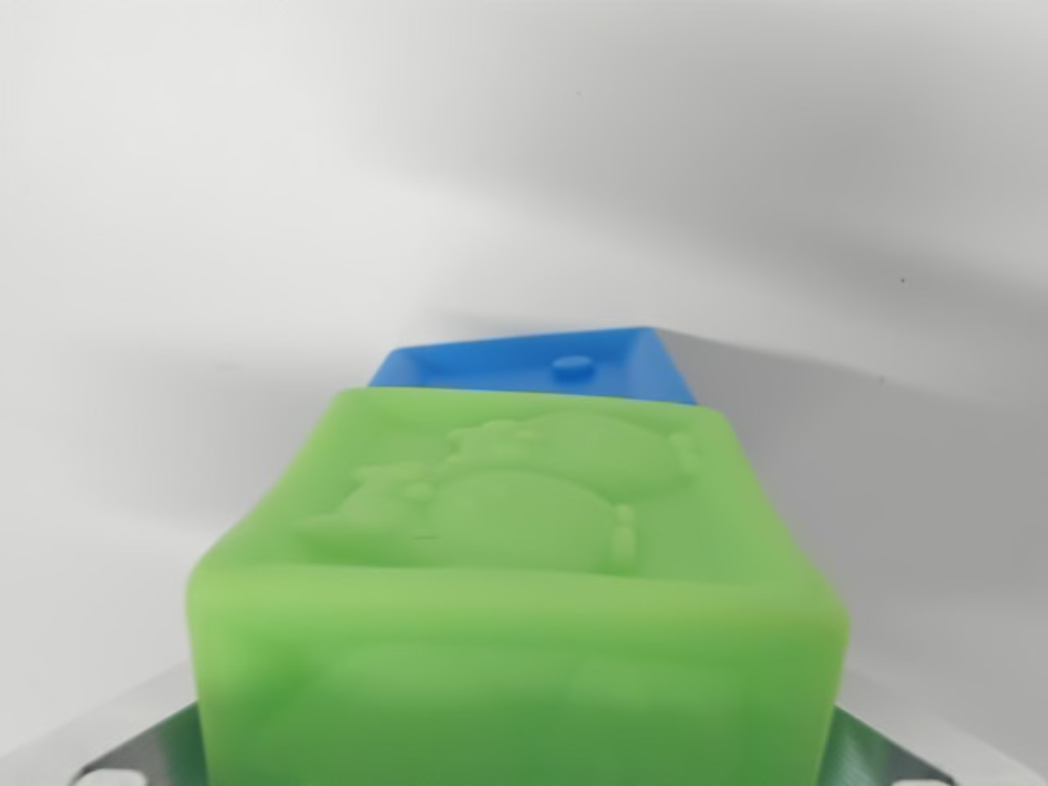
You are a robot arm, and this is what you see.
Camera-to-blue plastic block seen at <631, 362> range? 154 millimetres
